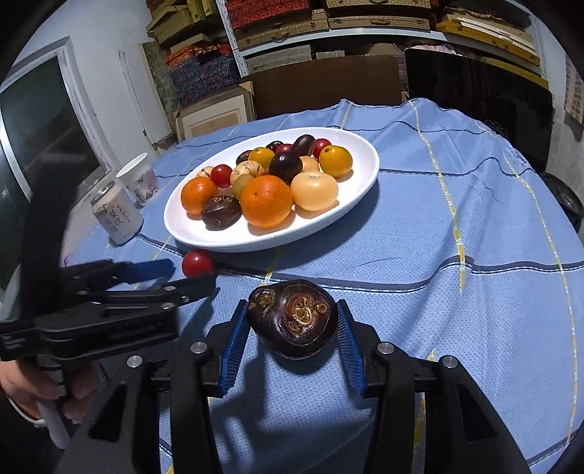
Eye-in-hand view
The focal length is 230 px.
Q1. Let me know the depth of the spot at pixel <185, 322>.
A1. 16.7 centimetres

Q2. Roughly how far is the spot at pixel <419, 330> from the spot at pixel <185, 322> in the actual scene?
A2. 17.3 centimetres

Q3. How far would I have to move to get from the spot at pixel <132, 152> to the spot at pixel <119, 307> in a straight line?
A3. 153.3 centimetres

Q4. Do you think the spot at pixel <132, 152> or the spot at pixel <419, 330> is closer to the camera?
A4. the spot at pixel <419, 330>

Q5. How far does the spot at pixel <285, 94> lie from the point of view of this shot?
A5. 105.3 centimetres

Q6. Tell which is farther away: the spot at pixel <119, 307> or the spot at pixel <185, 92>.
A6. the spot at pixel <185, 92>

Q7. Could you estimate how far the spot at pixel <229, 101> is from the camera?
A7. 110.7 centimetres

